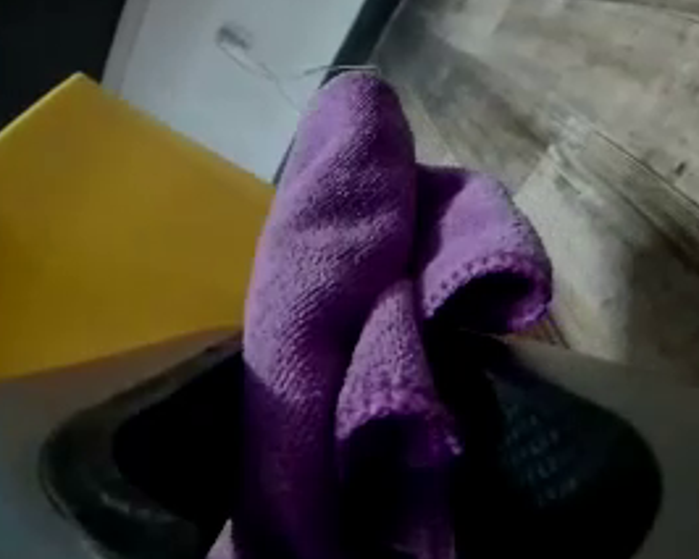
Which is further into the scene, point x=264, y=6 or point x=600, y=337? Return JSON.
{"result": "point x=264, y=6"}
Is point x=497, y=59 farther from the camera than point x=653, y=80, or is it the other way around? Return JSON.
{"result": "point x=497, y=59"}
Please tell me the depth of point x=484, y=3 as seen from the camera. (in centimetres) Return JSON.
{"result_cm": 42.7}
